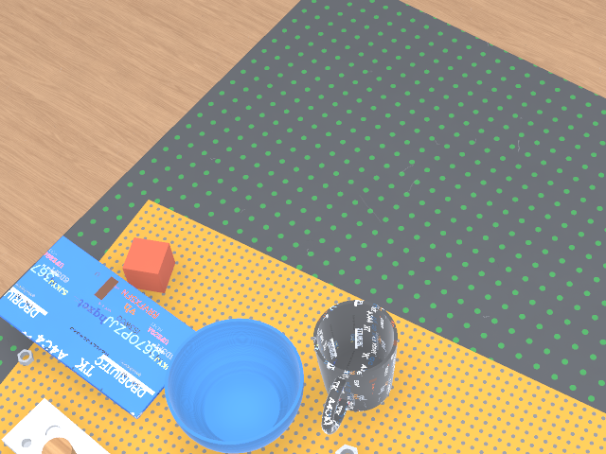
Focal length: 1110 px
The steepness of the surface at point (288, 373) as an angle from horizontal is 64 degrees.
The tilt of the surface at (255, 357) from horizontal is 56 degrees.
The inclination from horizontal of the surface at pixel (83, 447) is 0 degrees.
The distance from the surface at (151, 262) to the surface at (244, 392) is 158 mm.
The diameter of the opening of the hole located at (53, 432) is 14 mm.
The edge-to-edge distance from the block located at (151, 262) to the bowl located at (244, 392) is 93 mm.
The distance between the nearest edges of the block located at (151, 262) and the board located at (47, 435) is 136 mm.
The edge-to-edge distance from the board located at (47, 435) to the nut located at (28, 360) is 44 mm.
